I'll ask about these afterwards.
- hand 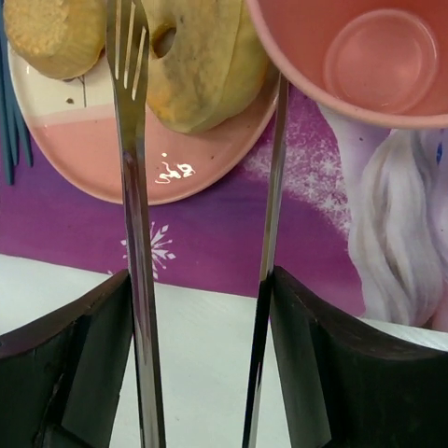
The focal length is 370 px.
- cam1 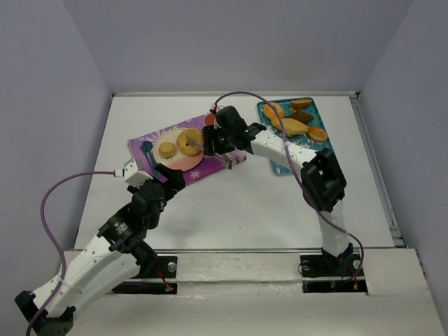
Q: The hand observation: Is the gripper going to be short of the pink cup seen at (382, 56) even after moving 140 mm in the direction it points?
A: No.
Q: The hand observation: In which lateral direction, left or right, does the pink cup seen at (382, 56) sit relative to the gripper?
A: Right.
